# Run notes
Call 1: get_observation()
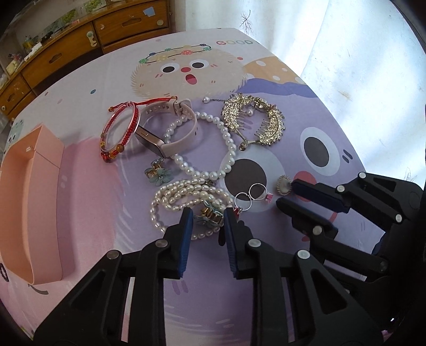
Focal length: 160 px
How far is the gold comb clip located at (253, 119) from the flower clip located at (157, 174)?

0.120m

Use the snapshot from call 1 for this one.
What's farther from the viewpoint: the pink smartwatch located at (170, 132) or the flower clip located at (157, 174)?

the pink smartwatch

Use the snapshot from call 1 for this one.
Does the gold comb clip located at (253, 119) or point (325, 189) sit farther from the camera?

the gold comb clip located at (253, 119)

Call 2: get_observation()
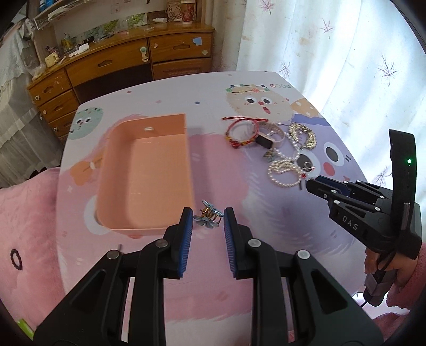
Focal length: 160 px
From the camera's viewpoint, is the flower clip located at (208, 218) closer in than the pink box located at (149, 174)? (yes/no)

yes

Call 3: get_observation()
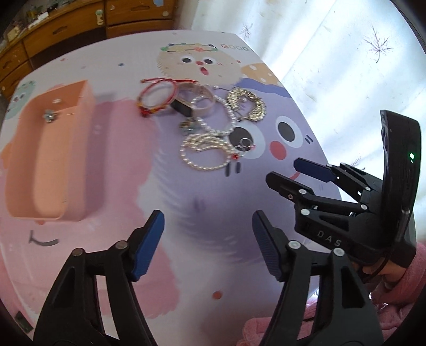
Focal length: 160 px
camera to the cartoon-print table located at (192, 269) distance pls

0.159m

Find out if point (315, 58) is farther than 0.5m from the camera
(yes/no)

no

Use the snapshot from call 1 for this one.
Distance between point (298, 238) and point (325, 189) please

0.054m

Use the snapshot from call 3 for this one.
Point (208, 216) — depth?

0.186m

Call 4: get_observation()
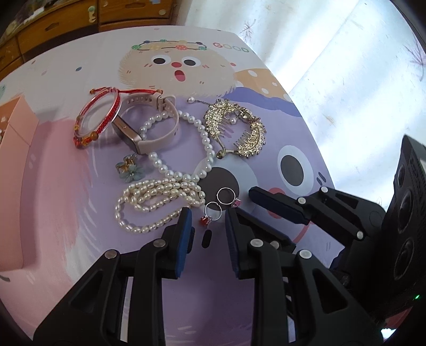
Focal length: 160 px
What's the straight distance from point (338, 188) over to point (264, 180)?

0.154m

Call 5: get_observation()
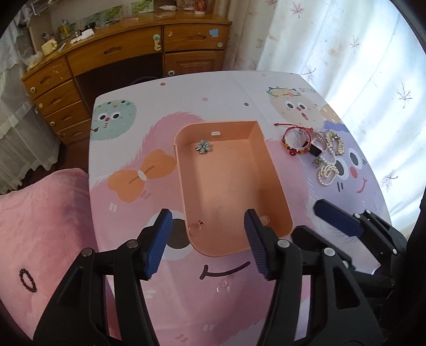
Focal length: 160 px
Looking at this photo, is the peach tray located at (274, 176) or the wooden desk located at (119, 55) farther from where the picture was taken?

the wooden desk

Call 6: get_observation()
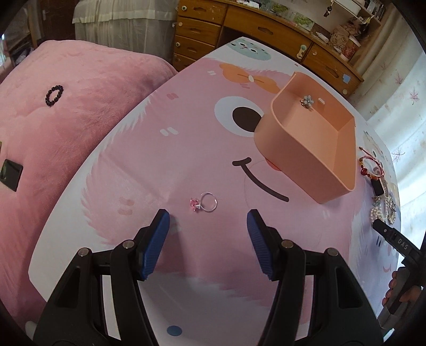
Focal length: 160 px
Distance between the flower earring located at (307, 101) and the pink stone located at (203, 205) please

0.241m

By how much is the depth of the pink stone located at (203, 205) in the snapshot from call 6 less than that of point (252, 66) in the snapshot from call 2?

0.400m

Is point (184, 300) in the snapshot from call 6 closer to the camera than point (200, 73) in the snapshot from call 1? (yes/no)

yes

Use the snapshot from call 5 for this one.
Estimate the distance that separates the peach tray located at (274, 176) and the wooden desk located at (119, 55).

0.838m

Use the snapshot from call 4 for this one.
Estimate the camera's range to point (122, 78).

0.165m

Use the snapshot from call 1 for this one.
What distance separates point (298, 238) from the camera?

0.128m

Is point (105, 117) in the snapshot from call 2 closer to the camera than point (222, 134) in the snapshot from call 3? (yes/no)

no

